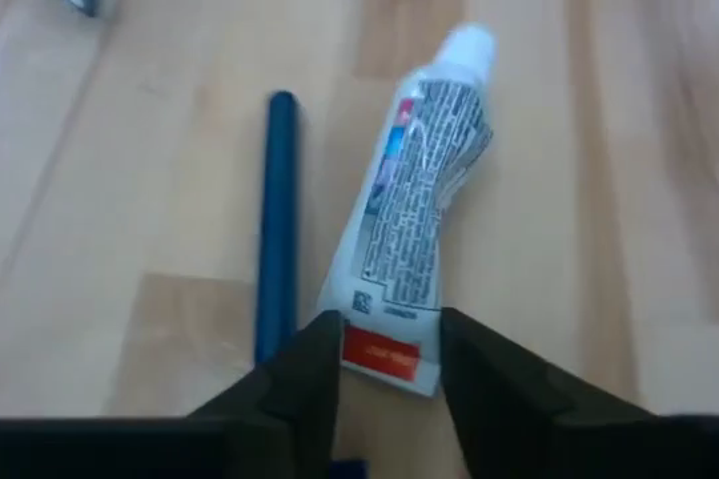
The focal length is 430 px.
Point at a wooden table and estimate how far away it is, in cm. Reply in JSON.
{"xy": [670, 200], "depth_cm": 12.9}
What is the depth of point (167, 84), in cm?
15.5
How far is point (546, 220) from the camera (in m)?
0.13
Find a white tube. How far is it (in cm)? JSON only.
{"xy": [413, 232], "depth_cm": 10.1}
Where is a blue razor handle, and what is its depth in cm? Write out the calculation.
Pixel: (280, 220)
Endpoints: (260, 226), (297, 227)
Size in pixels = √((297 − 260)² + (227 − 226)²) = 37 px
Real size ≈ 1.0 cm
Depth = focal length × real size / size in pixels = 430 × 1.0 / 37 = 11.6 cm
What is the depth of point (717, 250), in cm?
12.3
